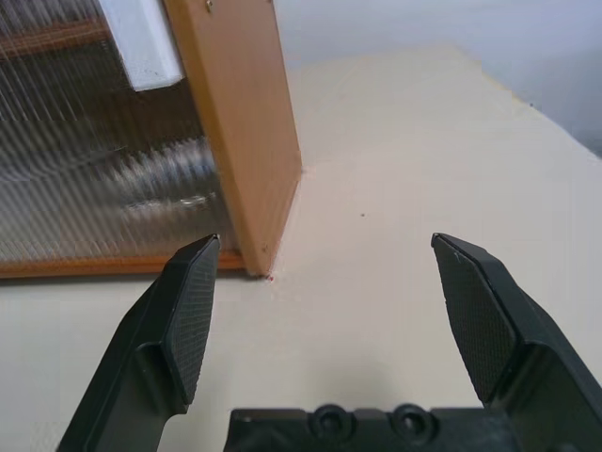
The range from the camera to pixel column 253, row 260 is 0.241 m.
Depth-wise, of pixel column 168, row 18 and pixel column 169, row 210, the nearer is pixel column 168, row 18.
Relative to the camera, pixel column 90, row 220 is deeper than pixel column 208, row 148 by 0.049 m.
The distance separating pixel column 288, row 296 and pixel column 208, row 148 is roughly 0.102 m.
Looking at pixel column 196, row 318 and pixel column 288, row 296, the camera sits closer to pixel column 196, row 318.
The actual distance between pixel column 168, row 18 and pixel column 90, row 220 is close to 0.151 m.
